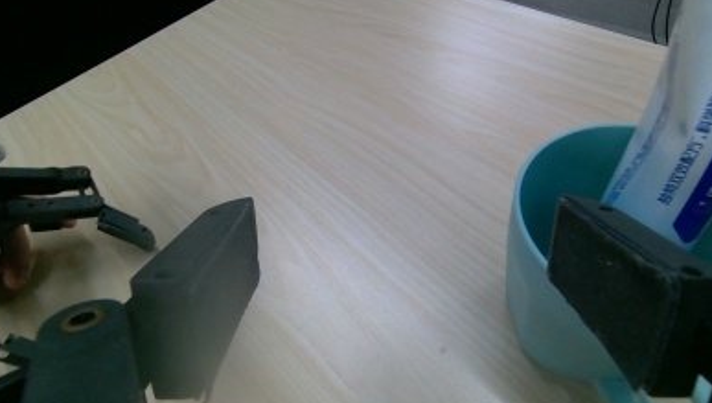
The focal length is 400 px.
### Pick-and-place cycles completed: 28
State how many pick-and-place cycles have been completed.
28 pick-and-place cycles have been completed.

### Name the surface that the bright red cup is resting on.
The cup is teal, and it's on a wooden-looking tabletop.

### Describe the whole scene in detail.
A light wood-grain tabletop fills most of the view, with dark gripper jaws reaching in from the lower left and lower right. On the right, a teal cup holds a white item with blue printing, partly hidden by the right jaw. At the left edge, another dark jointed mechanism is visible, and the upper left corner is black.

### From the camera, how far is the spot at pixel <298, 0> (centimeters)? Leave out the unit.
49.0

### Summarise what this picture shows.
A gripper's dark jaws are positioned over a pale wooden table, with one jaw in front of a teal cup holding a white item with blue print.

